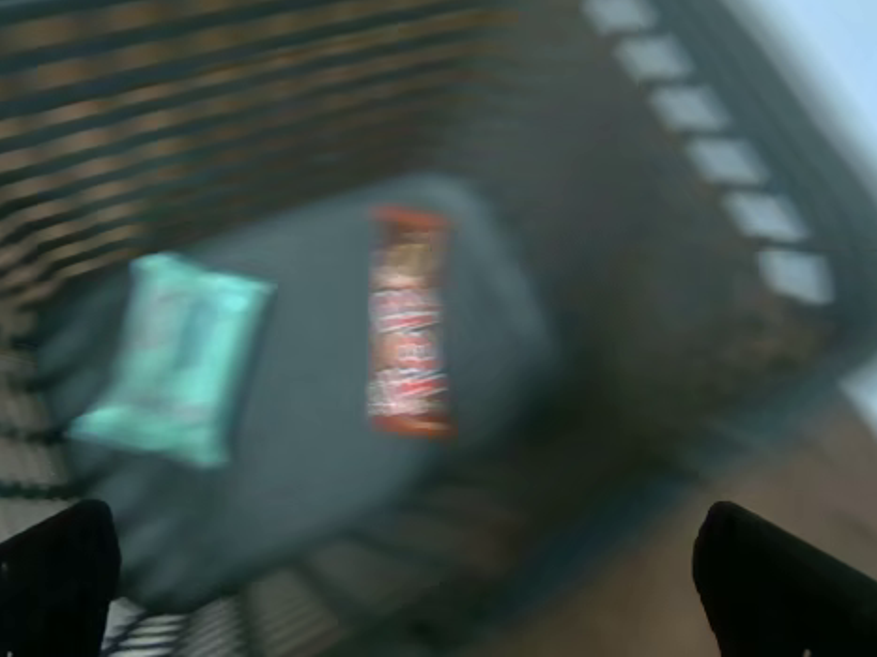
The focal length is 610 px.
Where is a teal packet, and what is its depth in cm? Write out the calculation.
Pixel: (162, 412)
Edges: (146, 451), (196, 265)
Span in pixels = √((196 − 146)² + (451 − 265)²) = 193 px
Actual span ≈ 13.1 cm
Distance = focal length × actual span / span in pixels = 610 × 13.1 / 193 = 41.4 cm
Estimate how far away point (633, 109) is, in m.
0.330
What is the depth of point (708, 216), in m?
0.317
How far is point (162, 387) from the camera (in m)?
0.387
